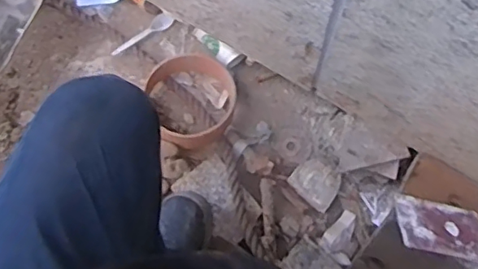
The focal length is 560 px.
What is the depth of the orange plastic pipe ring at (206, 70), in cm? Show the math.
Edges: (190, 54), (190, 150)
Actual size ≈ 16.7 cm
Apparent size = 150 − 54 = 96 px
Distance from the camera = focal length × actual size / apparent size = 560 × 16.7 / 96 = 97.4 cm
